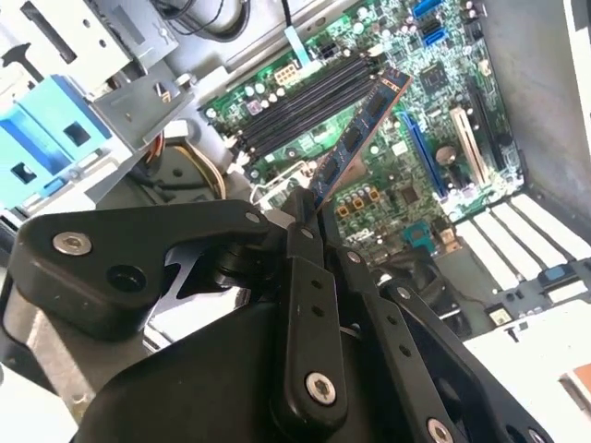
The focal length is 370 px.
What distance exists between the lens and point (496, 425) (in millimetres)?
75

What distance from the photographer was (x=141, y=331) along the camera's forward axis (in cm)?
7.3

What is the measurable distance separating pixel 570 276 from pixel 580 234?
2.19 inches

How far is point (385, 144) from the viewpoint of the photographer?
35.8 centimetres

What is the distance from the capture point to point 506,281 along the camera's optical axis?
1.034 feet

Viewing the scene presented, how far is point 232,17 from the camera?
312 millimetres

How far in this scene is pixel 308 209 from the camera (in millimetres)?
141

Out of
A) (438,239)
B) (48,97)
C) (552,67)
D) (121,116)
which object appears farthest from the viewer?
(438,239)

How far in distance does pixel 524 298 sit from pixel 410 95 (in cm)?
19.9

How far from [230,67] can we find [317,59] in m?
0.080

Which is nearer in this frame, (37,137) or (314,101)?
(37,137)

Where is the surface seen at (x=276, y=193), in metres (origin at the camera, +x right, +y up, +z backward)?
(-0.019, 0.029, -0.383)

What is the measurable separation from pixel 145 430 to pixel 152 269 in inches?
1.22

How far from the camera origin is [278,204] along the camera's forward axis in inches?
15.28

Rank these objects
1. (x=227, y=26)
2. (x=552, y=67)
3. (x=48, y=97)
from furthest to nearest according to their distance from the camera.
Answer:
1. (x=227, y=26)
2. (x=552, y=67)
3. (x=48, y=97)

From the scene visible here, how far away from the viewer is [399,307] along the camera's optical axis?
0.348ft

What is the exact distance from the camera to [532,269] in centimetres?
31.0

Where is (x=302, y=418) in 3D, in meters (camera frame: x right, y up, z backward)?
(0.001, -0.031, -0.057)

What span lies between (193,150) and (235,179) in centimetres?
5.2

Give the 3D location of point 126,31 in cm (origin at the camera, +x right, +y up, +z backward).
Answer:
(-12.4, 13.9, -26.6)

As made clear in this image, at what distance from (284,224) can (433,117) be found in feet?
0.905

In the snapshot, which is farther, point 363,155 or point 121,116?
point 363,155

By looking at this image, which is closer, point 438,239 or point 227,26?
point 227,26
